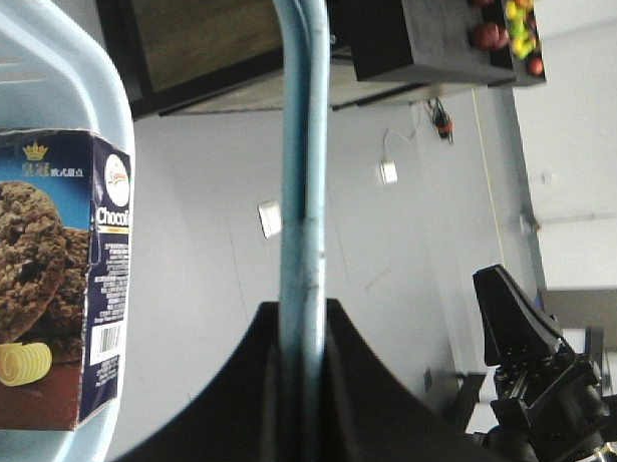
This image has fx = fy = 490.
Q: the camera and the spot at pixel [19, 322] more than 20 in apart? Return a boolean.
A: False
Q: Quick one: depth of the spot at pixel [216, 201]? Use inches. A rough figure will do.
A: Roughly 57 in
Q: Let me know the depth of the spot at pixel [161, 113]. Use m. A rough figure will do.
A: Roughly 1.21 m
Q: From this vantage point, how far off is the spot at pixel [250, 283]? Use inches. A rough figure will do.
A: Roughly 60 in
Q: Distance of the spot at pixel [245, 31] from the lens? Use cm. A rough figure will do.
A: Roughly 101 cm
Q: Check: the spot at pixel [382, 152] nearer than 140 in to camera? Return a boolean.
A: True
